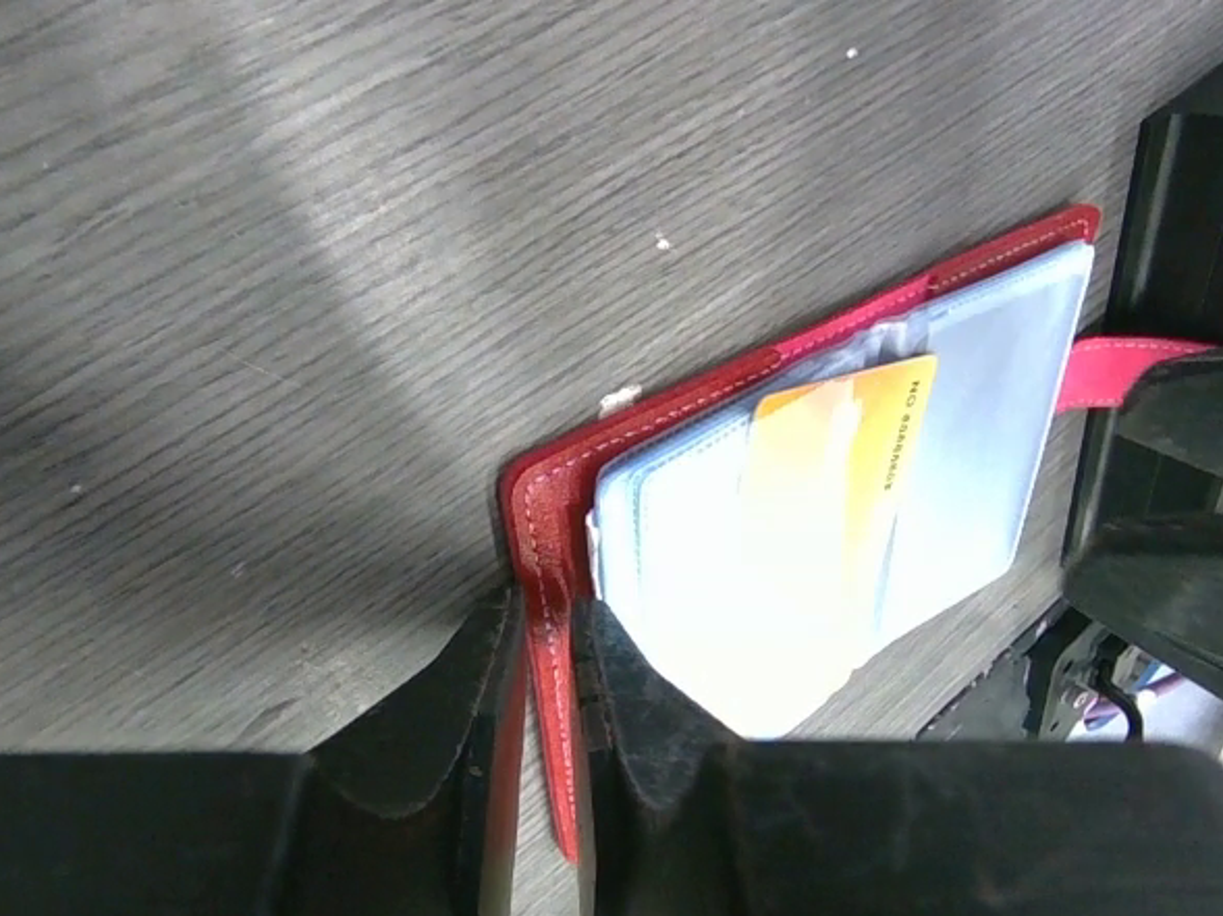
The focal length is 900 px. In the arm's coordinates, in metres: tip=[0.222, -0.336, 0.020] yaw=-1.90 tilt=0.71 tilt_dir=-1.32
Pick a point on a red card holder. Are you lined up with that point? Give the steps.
Red card holder: at (542, 489)
Where the gripper would land, going straight down: (520, 595)
Error right in the picture ≈ 0.001 m
Error up in the picture ≈ 0.022 m
Picture right, in the arm's axes = (cos(yaw), sin(yaw)) = (cos(-1.90), sin(-1.90)) = (-0.323, -0.946)
Picture up, in the arm's axes = (-sin(yaw), cos(yaw)) = (0.946, -0.323)
Move = error right · picture right + error up · picture up = 0.001 · (-0.323, -0.946) + 0.022 · (0.946, -0.323) = (0.020, -0.008) m
New position = tip + move = (0.222, -0.336) + (0.020, -0.008) = (0.242, -0.344) m
Distance to move = √(0.020² + (-0.008)²) = 0.022 m
Lined up (within 0.02 m)? 0.022 ≥ 0.02, so no
